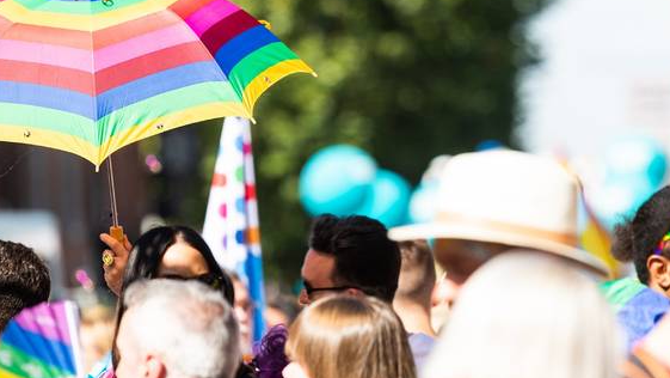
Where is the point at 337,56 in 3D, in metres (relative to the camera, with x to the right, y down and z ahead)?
(0.03, -1.84, 42.10)

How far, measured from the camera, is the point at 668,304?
9261 millimetres

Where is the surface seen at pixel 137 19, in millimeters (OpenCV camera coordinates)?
(-645, -553, 9902)

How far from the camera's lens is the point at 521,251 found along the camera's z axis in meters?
7.11

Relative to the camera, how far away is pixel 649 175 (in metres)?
28.1

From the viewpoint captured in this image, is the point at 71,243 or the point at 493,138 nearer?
the point at 493,138

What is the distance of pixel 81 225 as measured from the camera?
2710 inches

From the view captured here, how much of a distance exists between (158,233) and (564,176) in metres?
1.91

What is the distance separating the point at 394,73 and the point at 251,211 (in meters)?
29.3

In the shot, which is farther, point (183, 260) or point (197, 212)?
point (197, 212)

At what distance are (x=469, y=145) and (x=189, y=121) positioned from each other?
39780mm

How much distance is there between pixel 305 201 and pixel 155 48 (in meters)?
20.0

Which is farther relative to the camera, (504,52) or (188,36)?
(504,52)

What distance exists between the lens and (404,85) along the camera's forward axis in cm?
4528

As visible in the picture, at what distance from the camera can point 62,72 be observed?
32.0 feet

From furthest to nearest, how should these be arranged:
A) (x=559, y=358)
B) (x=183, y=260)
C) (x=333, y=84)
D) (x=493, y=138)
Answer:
(x=493, y=138) → (x=333, y=84) → (x=183, y=260) → (x=559, y=358)

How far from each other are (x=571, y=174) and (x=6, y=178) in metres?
51.5

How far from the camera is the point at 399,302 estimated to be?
34.0 ft

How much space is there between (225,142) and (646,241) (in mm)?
5349

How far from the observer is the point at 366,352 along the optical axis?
727 cm

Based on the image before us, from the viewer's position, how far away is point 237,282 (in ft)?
49.4

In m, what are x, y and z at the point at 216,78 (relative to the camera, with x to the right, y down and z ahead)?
(-0.39, -0.36, 9.96)

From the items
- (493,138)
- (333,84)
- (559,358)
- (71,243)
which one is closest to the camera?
(559,358)
